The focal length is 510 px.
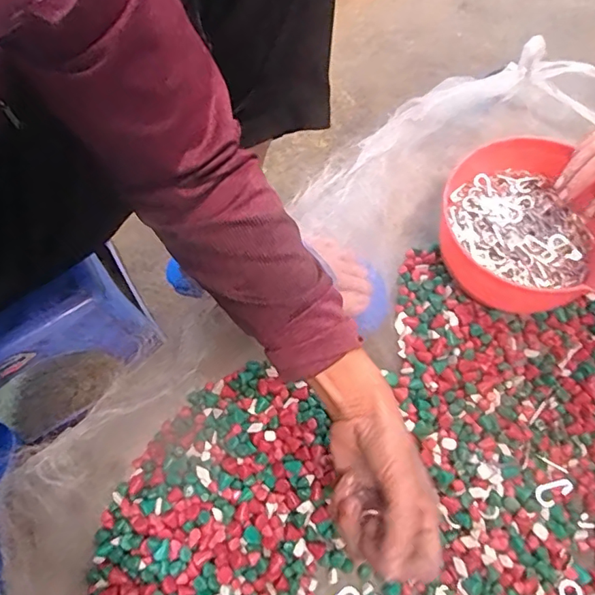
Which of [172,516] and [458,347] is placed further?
[458,347]

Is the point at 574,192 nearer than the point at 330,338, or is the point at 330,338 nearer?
the point at 330,338

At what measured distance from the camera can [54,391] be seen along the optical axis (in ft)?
2.25

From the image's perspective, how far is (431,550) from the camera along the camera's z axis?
34.6 cm

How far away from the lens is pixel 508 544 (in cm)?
45.5

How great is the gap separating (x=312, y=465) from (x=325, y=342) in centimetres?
18.1

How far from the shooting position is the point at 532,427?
515mm

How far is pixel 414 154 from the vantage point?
2.120ft

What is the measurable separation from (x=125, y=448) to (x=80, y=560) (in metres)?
0.10

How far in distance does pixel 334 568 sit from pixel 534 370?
0.933ft

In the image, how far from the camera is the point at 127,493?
1.620 ft

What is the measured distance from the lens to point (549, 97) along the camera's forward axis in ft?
2.21

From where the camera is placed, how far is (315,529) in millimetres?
482

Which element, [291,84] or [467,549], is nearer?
[291,84]

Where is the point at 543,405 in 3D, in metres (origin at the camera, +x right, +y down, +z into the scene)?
(0.255, 0.111, 0.527)

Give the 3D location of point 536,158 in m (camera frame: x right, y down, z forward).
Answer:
(0.269, -0.157, 0.561)

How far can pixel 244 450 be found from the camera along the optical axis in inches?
19.54

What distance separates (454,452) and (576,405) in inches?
5.84

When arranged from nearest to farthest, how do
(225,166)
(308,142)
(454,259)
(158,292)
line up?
(225,166), (454,259), (158,292), (308,142)

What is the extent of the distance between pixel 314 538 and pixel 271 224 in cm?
30.8

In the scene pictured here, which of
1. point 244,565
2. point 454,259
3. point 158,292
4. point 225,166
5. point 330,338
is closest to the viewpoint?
point 225,166

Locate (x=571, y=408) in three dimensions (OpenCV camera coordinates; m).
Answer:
(0.285, 0.115, 0.527)
